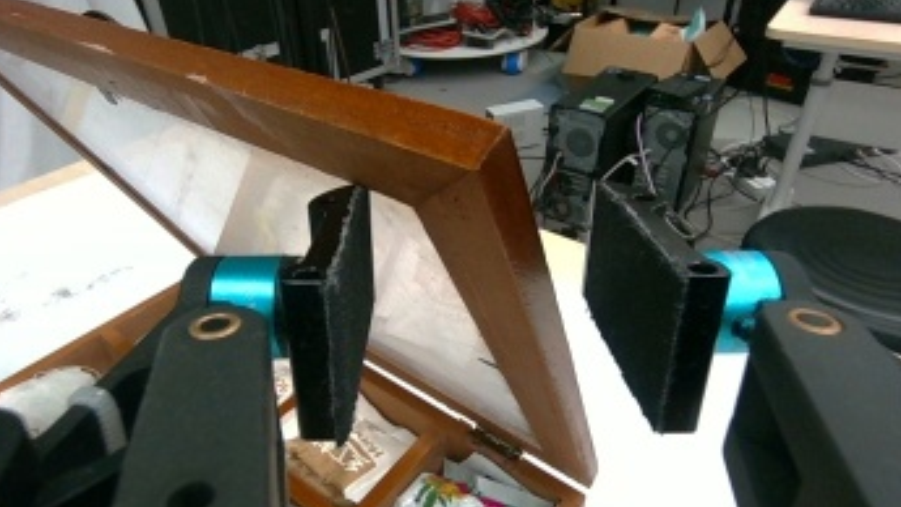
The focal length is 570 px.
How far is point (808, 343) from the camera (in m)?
0.068
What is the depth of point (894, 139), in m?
1.401
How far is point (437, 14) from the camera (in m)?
2.871
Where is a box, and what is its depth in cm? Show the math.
Position in the image: (625, 37)
Edges: (569, 48), (736, 39)
Apparent size = sqrt((736 - 569)^2 + (48 - 39)^2) = 167 px
Actual size: about 67.8 cm
Distance from the camera = focal length * actual size / apparent size = 570 * 67.8 / 167 = 231.4 cm
